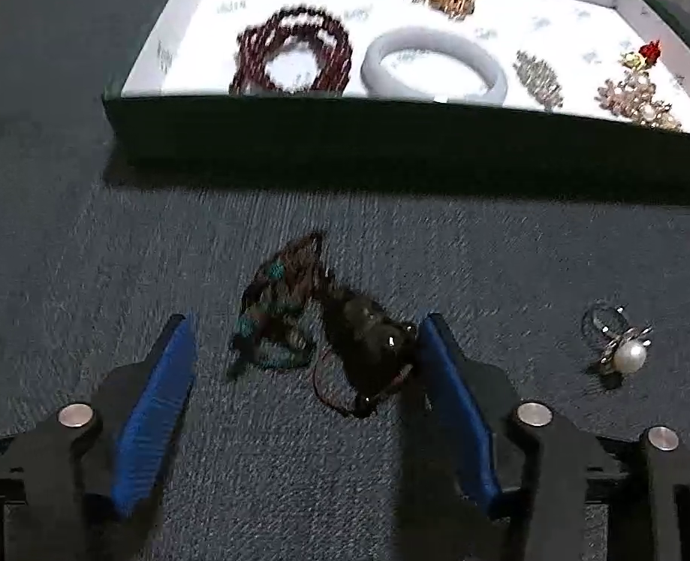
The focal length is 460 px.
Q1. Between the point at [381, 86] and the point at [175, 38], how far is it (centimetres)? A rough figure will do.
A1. Looks like 11 centimetres.

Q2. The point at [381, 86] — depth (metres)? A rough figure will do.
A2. 0.19 metres.

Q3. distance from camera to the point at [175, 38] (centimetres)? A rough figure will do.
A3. I'd say 20 centimetres.

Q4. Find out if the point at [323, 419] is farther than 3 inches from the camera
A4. Yes.

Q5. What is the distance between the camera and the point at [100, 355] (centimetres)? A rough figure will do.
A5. I'd estimate 12 centimetres.

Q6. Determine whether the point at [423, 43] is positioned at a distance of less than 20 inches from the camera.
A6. Yes.

